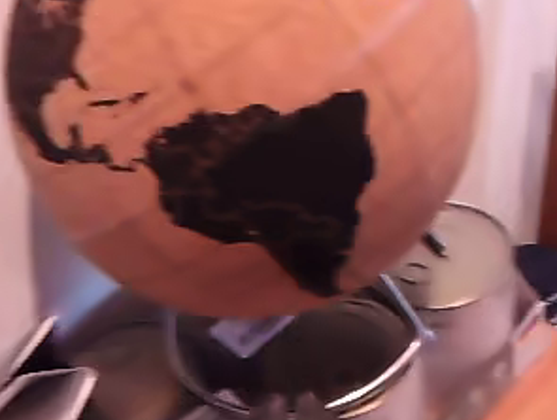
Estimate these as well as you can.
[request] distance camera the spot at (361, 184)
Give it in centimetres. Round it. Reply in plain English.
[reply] The depth is 36 centimeters.
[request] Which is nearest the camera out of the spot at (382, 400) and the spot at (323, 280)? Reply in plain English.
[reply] Looks like the spot at (323, 280).
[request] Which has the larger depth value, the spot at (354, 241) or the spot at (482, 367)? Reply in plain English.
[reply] The spot at (482, 367) is the farther one.
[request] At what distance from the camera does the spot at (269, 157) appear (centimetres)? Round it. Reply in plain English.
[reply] That's 35 centimeters.
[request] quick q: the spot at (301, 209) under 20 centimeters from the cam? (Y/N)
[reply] N
